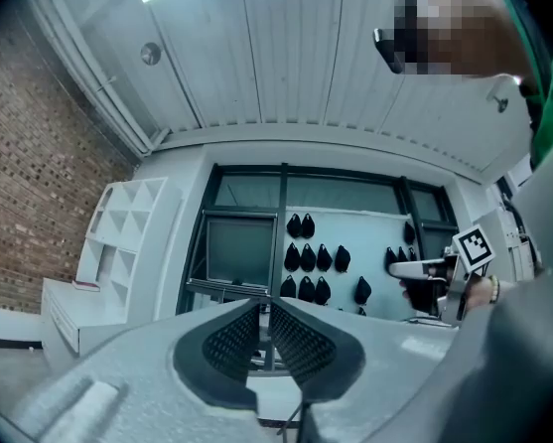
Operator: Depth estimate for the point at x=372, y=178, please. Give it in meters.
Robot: 1.84 m
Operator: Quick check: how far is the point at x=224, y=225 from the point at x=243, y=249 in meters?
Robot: 0.36 m
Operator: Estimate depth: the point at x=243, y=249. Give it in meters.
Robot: 1.64 m
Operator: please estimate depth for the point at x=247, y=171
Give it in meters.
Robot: 1.95 m
